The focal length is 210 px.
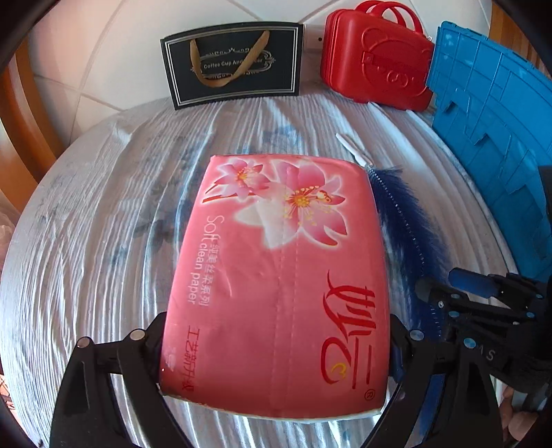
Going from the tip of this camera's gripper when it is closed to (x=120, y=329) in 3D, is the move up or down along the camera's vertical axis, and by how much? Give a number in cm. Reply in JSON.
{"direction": "down", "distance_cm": 6.2}

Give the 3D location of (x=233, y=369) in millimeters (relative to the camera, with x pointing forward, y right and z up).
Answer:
(62, -15, -48)

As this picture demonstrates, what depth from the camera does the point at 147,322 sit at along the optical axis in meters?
0.160

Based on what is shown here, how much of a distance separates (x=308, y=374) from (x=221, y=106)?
1.463ft

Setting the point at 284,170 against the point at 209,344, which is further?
the point at 284,170

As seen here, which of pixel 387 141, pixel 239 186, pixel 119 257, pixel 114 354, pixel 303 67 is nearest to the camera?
pixel 114 354

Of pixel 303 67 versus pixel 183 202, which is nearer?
pixel 183 202

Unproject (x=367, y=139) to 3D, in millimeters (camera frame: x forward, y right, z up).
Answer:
(319, 161, 161)

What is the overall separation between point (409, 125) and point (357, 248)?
450 millimetres

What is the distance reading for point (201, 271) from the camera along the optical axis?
0.083 metres

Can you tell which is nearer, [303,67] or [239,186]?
[239,186]

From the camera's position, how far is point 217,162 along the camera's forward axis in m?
0.118

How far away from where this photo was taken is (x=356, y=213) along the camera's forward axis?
0.097 meters

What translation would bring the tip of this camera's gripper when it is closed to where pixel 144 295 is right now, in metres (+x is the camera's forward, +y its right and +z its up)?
(0.043, -0.128, -0.027)

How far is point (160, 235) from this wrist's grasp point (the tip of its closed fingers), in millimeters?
155

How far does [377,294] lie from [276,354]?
0.151 feet

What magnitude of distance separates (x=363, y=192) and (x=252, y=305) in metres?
0.079

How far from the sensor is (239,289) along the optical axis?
79mm

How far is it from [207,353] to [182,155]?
0.947 ft

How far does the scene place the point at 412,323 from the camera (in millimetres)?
152

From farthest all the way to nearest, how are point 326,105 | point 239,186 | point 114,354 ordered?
1. point 326,105
2. point 239,186
3. point 114,354

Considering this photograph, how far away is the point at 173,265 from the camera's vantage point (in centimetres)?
19.4

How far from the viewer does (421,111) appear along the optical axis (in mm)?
398

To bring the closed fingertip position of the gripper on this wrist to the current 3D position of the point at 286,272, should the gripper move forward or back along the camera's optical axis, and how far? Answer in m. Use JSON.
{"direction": "back", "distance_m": 0.048}

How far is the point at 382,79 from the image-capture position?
1.055 ft

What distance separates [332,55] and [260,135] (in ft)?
0.851

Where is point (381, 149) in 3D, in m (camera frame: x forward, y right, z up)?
(0.308, 0.181, 0.141)
